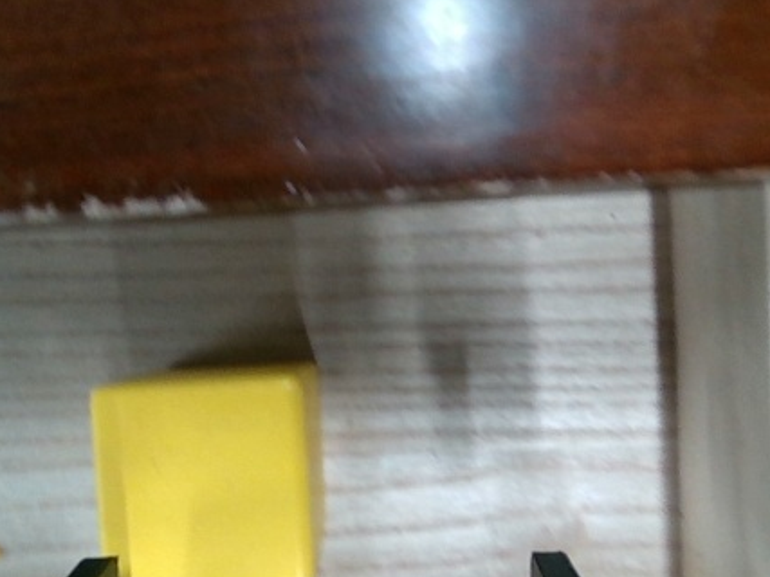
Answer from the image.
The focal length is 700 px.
Suppose the left side of the image were blacked out. Would the part of the drawer at <513, 421> be hidden?
A: no
B: yes
=> A
If the photo were rotated a quarter turn counterclockwise, would the drawer at <513, 421> end up nearer the bottom or top?
A: bottom
B: top
=> B
